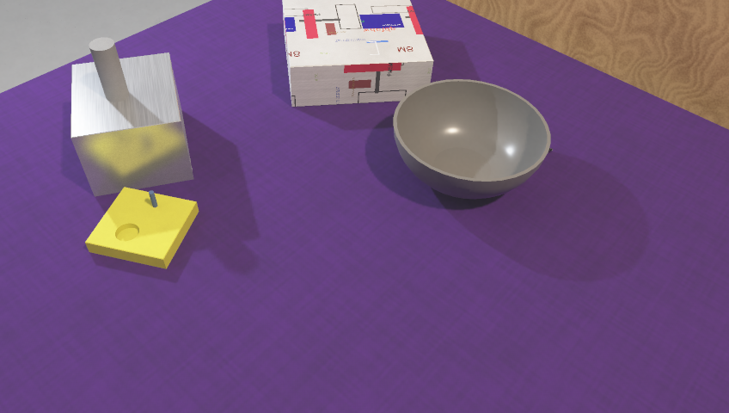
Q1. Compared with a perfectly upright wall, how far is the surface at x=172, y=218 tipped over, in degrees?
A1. around 90°

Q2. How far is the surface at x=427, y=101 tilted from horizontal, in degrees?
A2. around 71°

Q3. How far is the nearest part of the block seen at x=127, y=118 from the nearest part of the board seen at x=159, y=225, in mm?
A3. around 7 mm

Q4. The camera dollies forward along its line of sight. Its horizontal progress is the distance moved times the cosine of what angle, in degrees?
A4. around 47°

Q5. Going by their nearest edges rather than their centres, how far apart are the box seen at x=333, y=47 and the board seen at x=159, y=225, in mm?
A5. around 157 mm

